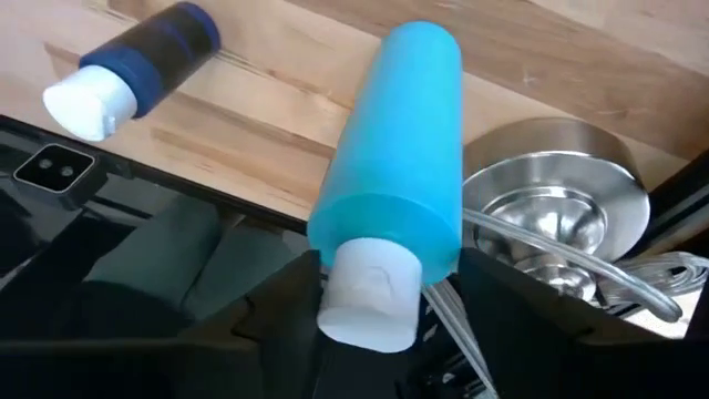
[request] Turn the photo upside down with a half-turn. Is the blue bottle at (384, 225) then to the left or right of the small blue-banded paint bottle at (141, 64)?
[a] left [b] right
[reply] a
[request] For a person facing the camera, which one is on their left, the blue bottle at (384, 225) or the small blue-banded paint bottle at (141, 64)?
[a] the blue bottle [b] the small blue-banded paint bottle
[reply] a
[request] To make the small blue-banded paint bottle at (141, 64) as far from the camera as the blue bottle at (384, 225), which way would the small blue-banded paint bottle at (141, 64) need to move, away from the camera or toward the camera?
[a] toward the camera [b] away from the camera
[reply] a
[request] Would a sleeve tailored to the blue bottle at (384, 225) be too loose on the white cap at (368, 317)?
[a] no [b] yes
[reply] b
